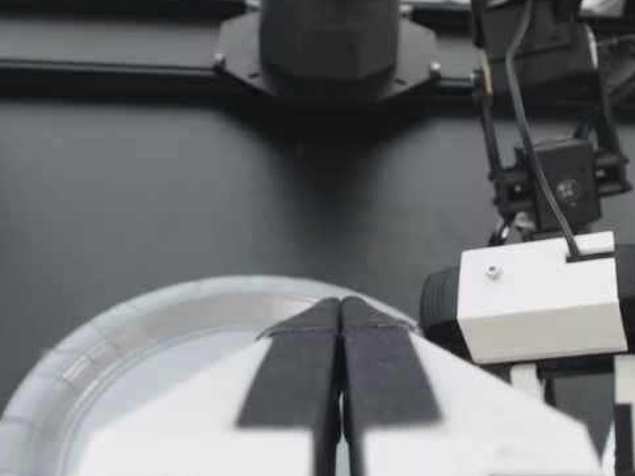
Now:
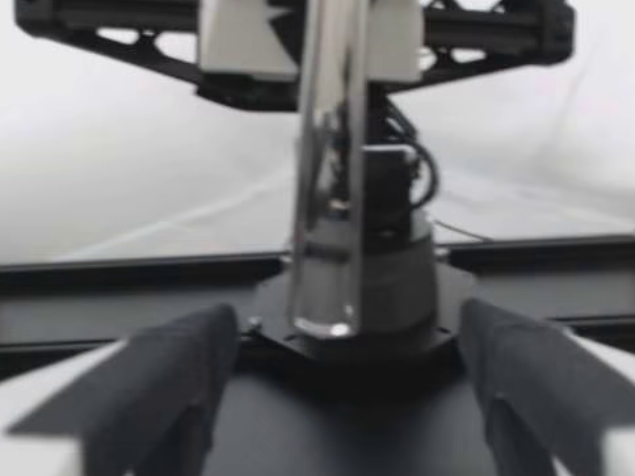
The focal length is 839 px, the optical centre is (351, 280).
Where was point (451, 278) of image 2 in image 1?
[412, 35]
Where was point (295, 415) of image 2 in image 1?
[255, 148]
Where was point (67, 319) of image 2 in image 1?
[28, 41]
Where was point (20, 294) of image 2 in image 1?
out of view
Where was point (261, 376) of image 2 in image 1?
[223, 111]
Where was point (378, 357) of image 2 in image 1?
[337, 101]
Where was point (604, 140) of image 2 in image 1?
out of view
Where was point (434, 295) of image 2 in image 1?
[395, 47]
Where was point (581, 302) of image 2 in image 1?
hidden
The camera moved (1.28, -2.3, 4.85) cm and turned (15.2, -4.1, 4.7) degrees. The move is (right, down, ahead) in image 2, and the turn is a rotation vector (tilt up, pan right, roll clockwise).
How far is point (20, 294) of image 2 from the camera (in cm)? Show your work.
In image 1: out of view, so can't triangulate
Depth ~ 84.8 cm
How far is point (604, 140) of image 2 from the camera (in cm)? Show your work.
In image 1: out of view, so can't triangulate
Depth ~ 88.6 cm
